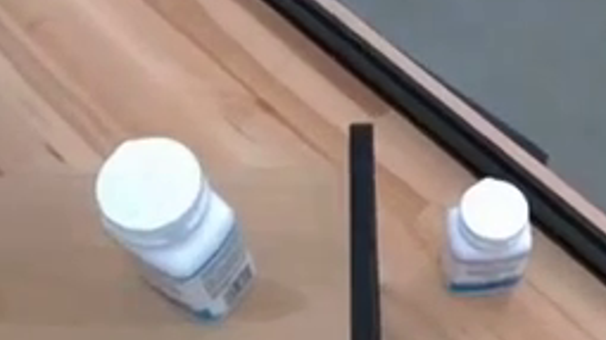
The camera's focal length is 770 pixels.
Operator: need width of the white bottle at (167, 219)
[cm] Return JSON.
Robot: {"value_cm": 3.6}
